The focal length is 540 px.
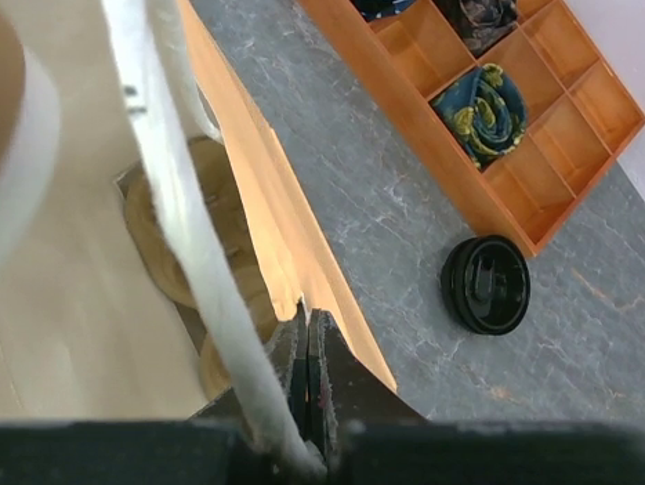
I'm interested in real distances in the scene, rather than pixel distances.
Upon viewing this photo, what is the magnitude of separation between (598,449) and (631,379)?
64.5 centimetres

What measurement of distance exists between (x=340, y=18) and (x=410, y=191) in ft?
0.555

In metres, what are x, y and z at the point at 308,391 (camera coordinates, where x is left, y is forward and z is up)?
(0.002, 0.093, -0.026)

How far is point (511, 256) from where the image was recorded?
50.0 centimetres

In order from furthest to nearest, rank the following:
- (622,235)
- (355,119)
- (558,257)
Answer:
(622,235)
(558,257)
(355,119)

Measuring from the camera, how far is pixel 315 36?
1.669 ft

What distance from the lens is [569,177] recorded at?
0.600 meters

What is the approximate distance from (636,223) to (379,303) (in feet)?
1.219

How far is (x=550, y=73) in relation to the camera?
1.853 feet

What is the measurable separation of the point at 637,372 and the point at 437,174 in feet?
1.039

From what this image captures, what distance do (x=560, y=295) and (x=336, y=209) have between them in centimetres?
26.4

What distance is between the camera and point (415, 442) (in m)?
0.033

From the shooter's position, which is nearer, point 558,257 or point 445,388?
point 445,388

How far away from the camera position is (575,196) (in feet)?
1.761

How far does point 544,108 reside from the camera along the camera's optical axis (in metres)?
0.577

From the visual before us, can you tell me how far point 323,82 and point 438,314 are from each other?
0.782ft

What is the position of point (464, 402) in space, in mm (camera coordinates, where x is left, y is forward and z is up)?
(-128, 485, -144)

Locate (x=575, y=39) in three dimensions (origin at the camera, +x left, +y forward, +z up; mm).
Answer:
(-287, 613, 231)

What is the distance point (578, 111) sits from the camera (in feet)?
1.855

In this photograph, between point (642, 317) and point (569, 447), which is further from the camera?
point (642, 317)

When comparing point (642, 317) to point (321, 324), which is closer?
point (321, 324)

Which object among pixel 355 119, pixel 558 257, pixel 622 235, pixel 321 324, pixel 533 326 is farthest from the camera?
pixel 622 235

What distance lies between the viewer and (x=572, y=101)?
563mm
